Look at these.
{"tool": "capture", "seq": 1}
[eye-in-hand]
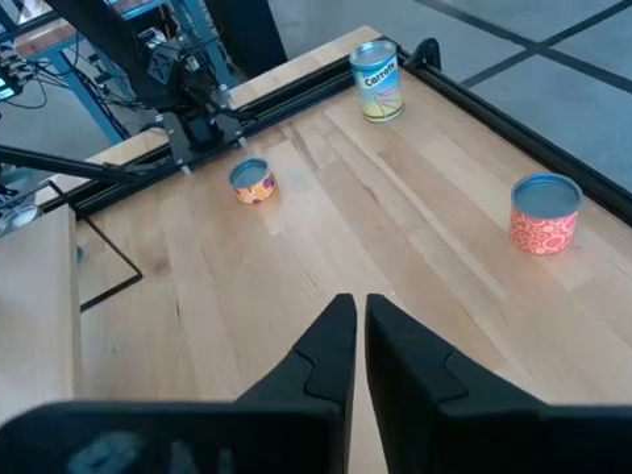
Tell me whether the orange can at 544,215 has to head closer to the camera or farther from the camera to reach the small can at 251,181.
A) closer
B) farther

B

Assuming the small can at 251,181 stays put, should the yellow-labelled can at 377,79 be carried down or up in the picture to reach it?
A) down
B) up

A

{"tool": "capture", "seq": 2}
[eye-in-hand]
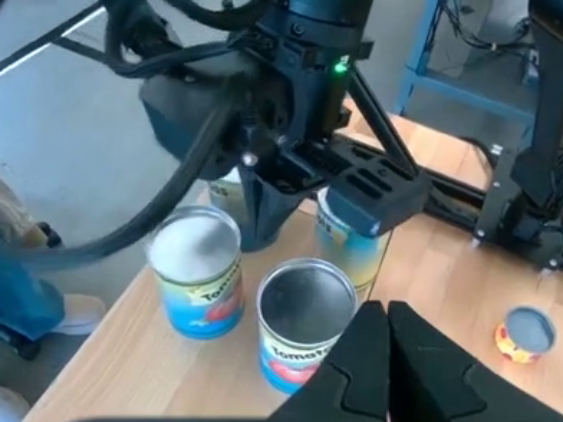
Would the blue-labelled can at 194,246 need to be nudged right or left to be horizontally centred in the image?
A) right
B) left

A

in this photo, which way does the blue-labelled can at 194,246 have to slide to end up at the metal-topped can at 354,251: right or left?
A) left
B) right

B

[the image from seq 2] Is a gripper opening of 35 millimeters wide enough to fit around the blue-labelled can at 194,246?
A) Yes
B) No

B

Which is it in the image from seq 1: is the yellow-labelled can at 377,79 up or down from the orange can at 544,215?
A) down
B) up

B

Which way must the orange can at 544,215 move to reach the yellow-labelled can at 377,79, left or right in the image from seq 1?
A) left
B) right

A

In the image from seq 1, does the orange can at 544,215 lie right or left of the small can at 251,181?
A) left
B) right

B

